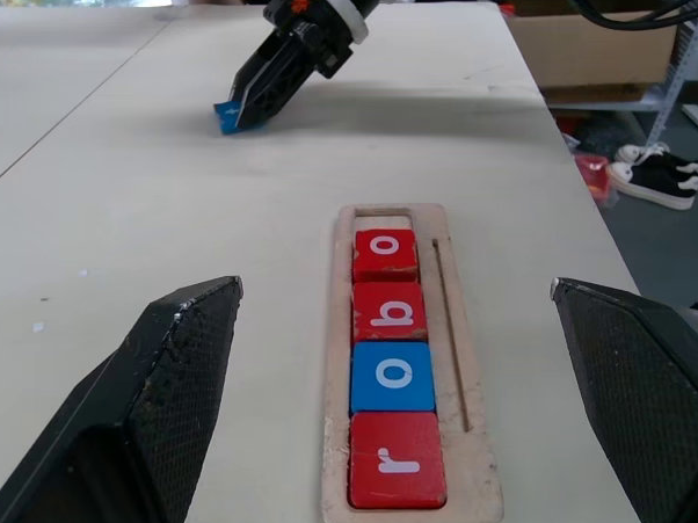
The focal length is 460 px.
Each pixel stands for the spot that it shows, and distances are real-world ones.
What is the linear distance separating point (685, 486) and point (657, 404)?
11 millimetres

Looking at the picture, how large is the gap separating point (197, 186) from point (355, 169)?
0.327 ft

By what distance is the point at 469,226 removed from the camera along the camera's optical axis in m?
0.254

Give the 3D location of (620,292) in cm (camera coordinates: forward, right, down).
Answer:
(8.5, 5.1, 0.6)

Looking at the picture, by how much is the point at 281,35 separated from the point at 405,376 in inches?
10.03

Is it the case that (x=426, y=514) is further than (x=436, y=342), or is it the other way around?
(x=436, y=342)

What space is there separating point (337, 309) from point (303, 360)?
1.15 inches

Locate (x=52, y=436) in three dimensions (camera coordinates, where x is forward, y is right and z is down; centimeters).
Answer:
(5.7, -3.7, 2.2)

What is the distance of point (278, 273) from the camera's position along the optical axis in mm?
230

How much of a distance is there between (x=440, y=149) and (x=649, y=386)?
264mm

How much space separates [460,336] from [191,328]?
0.140 meters

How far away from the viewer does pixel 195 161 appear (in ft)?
1.008

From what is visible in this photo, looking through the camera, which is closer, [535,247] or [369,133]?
[535,247]

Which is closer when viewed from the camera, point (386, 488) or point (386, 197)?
point (386, 488)

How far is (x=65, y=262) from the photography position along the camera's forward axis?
23.9 centimetres

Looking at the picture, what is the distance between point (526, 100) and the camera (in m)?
0.370

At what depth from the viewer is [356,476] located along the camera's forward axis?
0.491 feet

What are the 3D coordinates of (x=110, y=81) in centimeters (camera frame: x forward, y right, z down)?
(41.4, -21.6, -16.3)

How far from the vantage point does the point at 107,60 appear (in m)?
0.453

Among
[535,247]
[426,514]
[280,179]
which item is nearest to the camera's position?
[426,514]

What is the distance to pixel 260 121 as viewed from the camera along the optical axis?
333mm

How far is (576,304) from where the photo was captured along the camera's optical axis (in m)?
0.093

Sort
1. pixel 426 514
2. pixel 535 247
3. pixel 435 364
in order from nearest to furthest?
1. pixel 426 514
2. pixel 435 364
3. pixel 535 247
